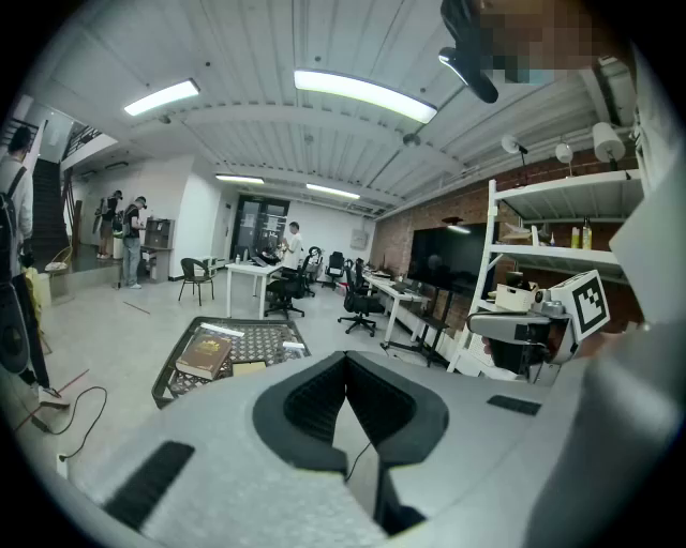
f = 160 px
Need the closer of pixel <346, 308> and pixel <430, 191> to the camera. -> Pixel <346, 308>.
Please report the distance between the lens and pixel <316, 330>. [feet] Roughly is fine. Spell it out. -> Eight feet.
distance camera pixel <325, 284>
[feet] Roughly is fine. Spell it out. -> Eighteen feet.
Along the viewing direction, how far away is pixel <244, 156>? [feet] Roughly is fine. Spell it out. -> Nine feet.
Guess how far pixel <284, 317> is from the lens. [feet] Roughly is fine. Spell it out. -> Eight feet.
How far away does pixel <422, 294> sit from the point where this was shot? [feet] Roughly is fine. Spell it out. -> Eight feet.
